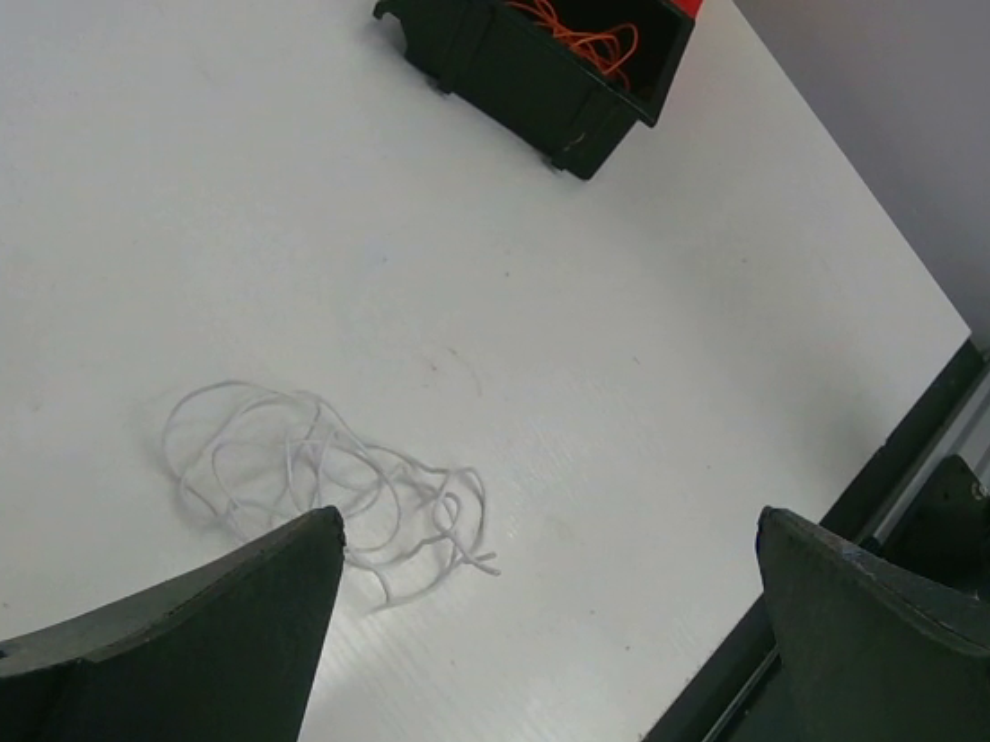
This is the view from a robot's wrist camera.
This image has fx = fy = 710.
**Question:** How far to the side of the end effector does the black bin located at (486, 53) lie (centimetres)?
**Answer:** 4.2 centimetres left or so.

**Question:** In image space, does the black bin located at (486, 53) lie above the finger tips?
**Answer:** Yes.

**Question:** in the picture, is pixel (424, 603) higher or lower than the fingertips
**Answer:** In the picture, pixel (424, 603) appears lower than the fingertips.

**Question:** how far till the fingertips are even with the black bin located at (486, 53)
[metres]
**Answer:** 0.374 metres ahead.

